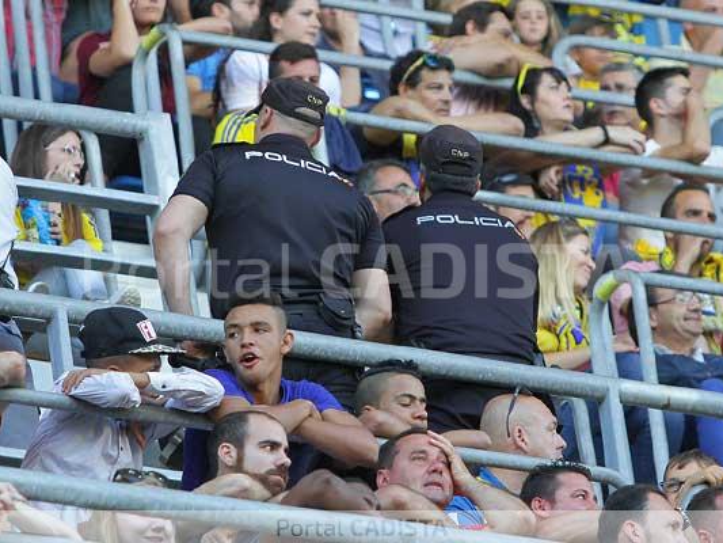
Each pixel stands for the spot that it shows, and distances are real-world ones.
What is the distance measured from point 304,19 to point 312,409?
815 cm

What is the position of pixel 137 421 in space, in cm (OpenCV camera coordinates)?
(-67, 45, 1502)

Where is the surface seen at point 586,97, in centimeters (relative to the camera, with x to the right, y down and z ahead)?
(112, -87, 2494)

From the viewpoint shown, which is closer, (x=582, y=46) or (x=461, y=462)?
(x=461, y=462)

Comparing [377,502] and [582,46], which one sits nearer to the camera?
[377,502]

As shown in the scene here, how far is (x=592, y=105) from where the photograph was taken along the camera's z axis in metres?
25.5

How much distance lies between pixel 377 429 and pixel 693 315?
6047 millimetres

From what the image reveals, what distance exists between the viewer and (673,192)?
24.2m

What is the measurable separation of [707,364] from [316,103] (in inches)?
156

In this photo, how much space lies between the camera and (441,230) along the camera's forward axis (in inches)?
717

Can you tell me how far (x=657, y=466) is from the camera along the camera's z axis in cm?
1822

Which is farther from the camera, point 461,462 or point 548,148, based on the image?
point 548,148

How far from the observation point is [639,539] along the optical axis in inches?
600

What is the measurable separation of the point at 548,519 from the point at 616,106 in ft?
33.8

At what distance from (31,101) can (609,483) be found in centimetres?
259

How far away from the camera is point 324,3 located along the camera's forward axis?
2397 centimetres

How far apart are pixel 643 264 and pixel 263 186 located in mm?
6104

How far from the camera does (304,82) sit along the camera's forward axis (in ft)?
59.9

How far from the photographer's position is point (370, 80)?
25125 mm

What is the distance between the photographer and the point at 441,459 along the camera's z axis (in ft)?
50.2

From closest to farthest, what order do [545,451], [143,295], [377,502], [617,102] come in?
[377,502]
[545,451]
[143,295]
[617,102]

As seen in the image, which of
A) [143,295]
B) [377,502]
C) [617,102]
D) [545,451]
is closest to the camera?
[377,502]

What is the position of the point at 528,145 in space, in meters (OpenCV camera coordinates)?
(0.75, -0.56, 22.45)
